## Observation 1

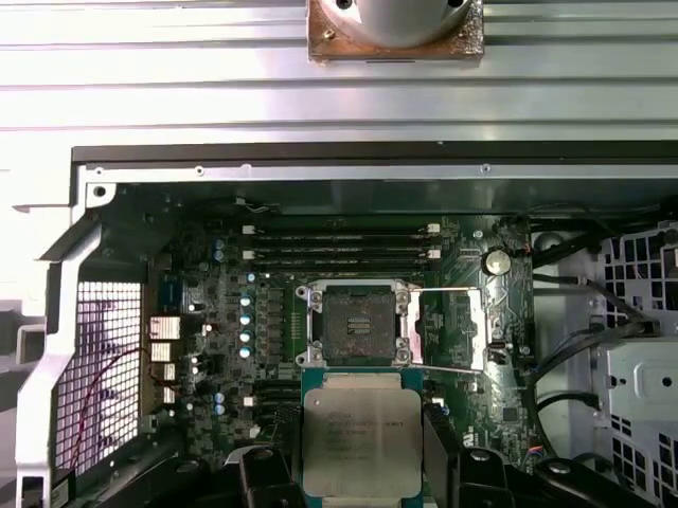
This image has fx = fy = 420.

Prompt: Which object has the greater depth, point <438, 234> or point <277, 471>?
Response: Point <438, 234> is farther.

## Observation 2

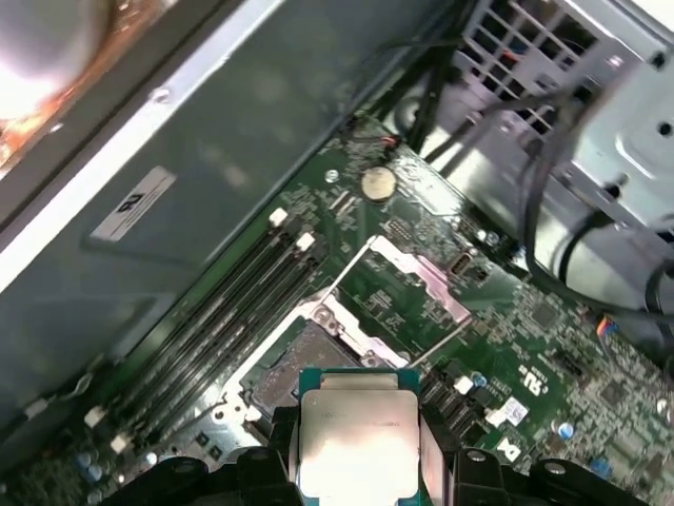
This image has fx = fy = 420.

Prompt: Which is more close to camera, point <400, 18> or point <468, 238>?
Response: Point <400, 18> is the nearer one.

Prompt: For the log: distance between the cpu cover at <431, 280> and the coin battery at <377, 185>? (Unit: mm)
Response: About 64 mm apart.

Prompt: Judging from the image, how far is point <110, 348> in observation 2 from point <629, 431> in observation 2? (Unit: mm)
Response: Best guess: 291 mm.

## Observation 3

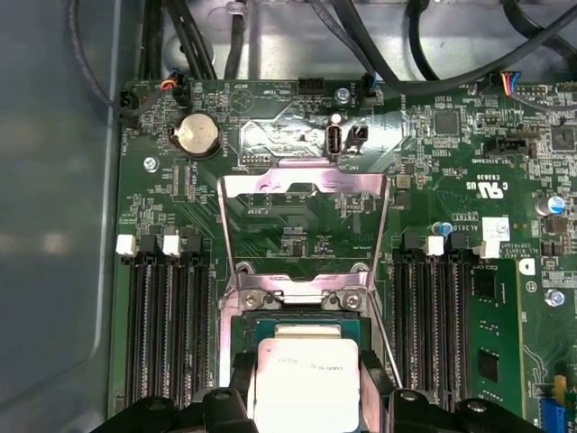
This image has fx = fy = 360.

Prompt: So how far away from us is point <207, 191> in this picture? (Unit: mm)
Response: Looks like 175 mm.

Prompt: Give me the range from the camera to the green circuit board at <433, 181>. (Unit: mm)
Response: Its depth is about 175 mm.

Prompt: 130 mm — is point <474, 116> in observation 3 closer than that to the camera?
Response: no

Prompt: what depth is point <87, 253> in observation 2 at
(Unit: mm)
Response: Its depth is about 134 mm.

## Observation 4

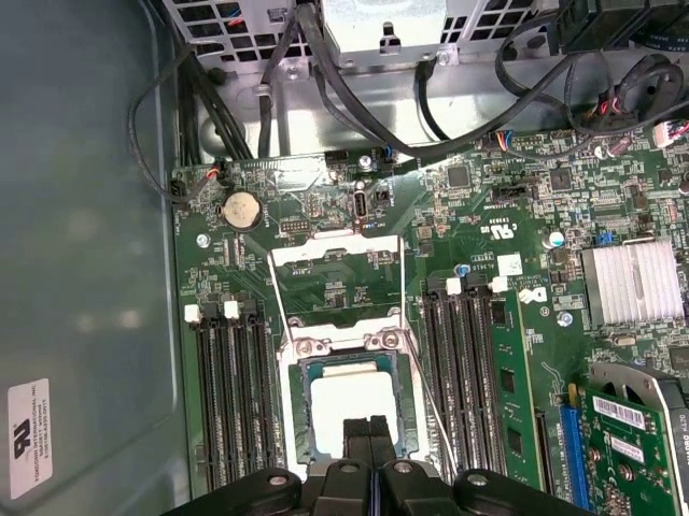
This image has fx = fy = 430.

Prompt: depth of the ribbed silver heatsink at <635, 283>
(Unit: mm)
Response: It's about 228 mm away.

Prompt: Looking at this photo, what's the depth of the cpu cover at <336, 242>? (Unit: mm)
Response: Estimated at 237 mm.

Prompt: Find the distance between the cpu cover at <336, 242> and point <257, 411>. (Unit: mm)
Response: Around 100 mm, point to point.

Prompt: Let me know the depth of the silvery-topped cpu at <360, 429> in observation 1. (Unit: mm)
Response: About 150 mm from the camera.

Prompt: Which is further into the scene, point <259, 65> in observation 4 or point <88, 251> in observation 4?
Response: The farther one is point <259, 65> in observation 4.

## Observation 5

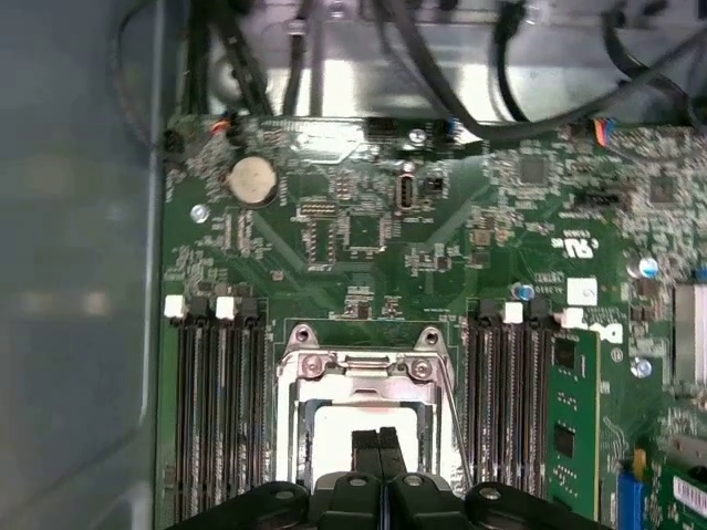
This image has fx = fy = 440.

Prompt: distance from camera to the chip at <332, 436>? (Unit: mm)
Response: Depth: 179 mm.

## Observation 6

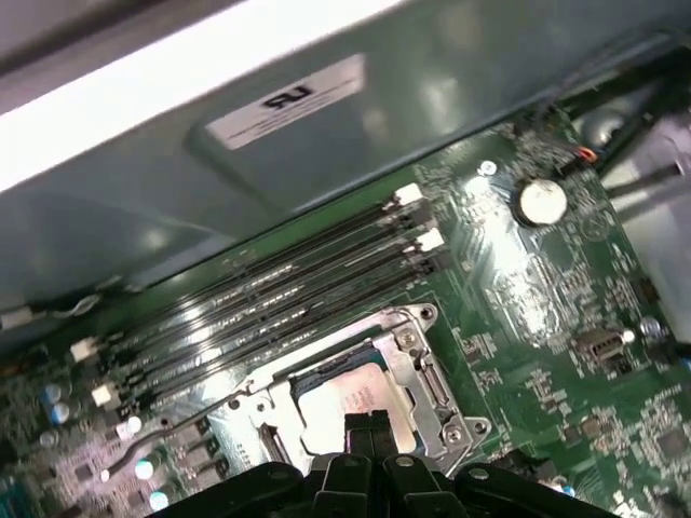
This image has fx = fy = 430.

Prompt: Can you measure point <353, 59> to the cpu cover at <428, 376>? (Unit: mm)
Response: It's about 141 mm.

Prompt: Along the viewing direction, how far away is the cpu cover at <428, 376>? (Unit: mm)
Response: Somewhere near 183 mm.

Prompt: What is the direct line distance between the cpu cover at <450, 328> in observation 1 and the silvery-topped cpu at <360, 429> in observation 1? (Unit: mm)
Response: Estimated: 209 mm.

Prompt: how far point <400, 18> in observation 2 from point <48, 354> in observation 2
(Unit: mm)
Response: Estimated: 221 mm.

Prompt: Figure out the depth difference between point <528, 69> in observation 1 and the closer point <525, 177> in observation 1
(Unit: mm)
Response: Close to 174 mm.

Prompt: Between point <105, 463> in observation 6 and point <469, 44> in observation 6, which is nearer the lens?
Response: It looks like point <469, 44> in observation 6 is nearer.

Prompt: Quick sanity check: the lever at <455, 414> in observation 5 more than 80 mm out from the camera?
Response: yes

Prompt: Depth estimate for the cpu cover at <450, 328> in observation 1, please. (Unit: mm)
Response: Its depth is about 342 mm.

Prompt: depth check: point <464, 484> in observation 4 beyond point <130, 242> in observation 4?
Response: no

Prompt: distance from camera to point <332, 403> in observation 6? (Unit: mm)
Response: That's 181 mm.

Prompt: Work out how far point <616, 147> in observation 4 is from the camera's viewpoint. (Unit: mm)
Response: Roughly 237 mm.

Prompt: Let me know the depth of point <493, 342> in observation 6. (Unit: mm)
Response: Estimated at 189 mm.

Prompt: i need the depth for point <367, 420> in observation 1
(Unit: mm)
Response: Close to 150 mm.

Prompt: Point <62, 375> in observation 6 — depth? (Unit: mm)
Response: 190 mm, roughly.

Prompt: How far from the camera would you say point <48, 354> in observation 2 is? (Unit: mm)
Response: The depth is 167 mm.

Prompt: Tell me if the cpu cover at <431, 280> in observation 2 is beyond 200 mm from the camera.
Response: yes

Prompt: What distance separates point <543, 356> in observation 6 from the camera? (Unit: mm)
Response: Roughly 189 mm from the viewpoint.

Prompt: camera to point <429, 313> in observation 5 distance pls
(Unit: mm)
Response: It's roughly 191 mm from the lens.

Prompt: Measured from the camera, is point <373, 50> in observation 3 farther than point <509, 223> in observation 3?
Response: no

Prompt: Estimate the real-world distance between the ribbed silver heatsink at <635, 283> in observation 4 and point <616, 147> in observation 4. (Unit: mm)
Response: ~76 mm

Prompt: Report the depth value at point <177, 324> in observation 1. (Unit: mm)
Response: 318 mm.

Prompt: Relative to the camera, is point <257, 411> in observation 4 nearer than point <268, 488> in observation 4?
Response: no

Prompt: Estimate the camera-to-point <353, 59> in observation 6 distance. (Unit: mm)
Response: About 74 mm.

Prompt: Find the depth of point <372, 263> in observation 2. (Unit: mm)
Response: Estimated at 245 mm.

